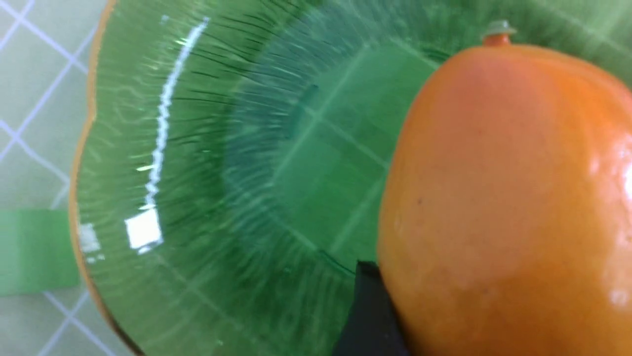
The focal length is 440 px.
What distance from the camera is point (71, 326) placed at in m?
0.209

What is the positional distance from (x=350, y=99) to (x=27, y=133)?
6.64 inches

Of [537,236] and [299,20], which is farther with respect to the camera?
[299,20]

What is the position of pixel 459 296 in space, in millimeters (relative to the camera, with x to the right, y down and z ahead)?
(25, 20, 79)

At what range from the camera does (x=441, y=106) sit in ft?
0.289

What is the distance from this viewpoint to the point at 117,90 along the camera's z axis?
184mm

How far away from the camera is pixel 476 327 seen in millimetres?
78

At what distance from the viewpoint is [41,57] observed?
0.786ft

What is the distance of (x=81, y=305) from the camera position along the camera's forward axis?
210 millimetres

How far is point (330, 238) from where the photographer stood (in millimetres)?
196

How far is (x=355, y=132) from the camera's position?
201 millimetres

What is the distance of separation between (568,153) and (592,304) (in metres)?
0.023

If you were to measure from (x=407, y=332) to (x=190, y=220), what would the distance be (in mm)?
133

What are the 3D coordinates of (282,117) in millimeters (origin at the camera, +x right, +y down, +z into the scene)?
(-17, -31, 208)

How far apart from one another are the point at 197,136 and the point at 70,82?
0.284 ft

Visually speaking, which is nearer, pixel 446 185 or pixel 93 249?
pixel 446 185

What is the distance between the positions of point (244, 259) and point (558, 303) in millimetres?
146

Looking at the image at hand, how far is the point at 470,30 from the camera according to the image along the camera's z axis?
19.1 cm

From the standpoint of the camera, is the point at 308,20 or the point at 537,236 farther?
the point at 308,20

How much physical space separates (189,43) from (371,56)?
80mm

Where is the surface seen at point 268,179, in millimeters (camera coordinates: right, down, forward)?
(-23, -2, 205)
